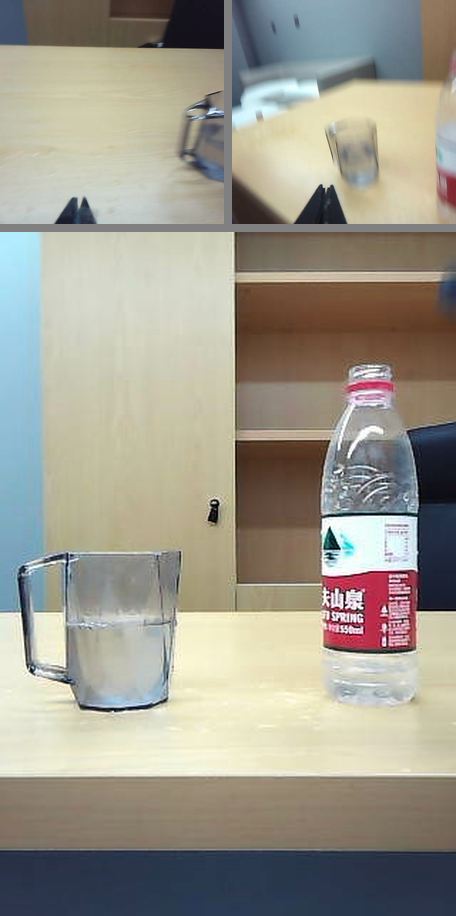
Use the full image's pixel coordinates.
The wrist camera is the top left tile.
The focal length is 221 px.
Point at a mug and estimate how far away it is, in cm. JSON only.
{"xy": [221, 141], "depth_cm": 26.4}
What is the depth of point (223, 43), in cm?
122.3
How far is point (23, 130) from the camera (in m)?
0.38
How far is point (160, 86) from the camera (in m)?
0.56
